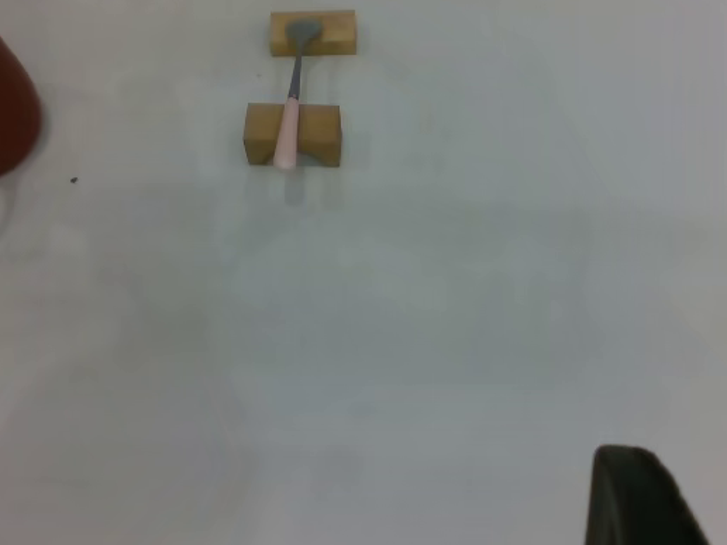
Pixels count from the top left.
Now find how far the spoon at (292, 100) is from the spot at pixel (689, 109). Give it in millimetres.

272 millimetres.

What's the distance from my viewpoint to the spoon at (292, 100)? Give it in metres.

0.553 metres.

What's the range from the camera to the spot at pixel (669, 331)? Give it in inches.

20.1 inches.

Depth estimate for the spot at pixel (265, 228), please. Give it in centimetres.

54.3 centimetres.

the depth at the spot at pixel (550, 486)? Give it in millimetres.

466 millimetres.

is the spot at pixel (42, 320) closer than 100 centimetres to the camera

Yes.

